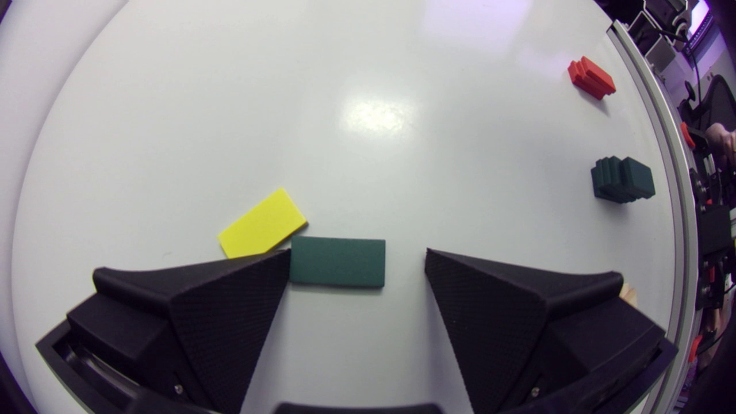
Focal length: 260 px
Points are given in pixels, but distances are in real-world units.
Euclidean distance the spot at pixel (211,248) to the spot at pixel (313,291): 5.6 cm
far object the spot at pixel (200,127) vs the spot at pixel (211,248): the spot at pixel (200,127)
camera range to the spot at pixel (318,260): 11.0 cm
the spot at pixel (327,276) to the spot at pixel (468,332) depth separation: 3.6 cm
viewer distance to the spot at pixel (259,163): 13.0 cm
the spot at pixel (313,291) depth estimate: 11.0 cm
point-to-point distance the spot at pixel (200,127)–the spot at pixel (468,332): 17.2 cm
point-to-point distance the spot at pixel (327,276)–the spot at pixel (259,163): 6.8 cm
